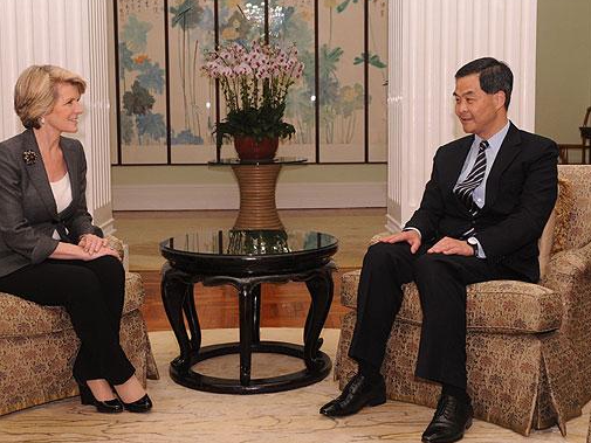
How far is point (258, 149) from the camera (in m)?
7.039
